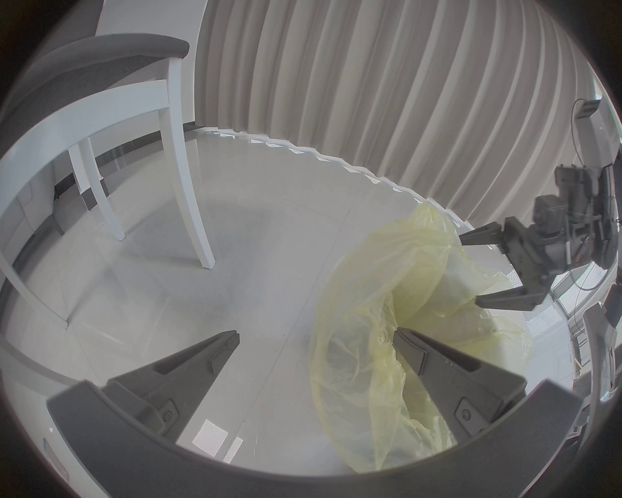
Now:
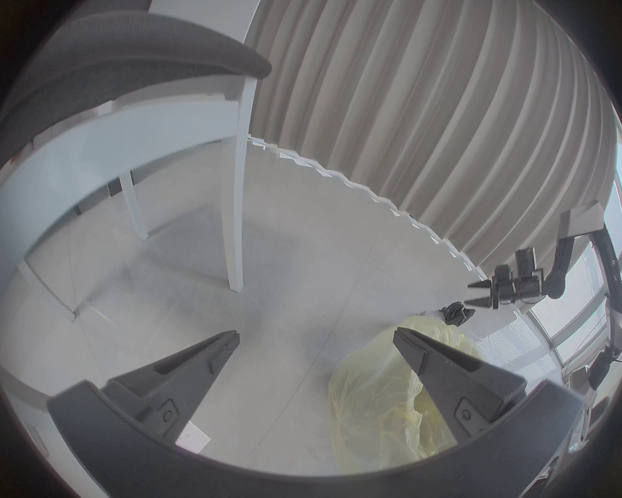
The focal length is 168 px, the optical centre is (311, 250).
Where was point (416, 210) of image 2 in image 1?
[395, 174]
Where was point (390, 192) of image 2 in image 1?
[364, 160]
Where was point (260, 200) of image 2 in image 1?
[230, 184]
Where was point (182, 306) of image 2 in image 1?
[159, 291]
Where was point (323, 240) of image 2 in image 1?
[296, 210]
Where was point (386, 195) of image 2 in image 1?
[361, 163]
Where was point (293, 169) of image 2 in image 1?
[263, 152]
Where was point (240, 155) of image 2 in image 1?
[177, 124]
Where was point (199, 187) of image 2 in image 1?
[170, 183]
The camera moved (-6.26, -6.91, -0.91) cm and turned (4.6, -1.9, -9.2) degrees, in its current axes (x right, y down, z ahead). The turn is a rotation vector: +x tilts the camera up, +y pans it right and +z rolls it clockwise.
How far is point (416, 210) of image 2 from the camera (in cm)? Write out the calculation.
Match in image 1: (395, 174)
Lens distortion: too large to triangulate
Estimated depth ≈ 109.5 cm
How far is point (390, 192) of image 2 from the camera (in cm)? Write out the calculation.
Match in image 1: (364, 160)
Lens distortion: too large to triangulate
Estimated depth ≈ 115.5 cm
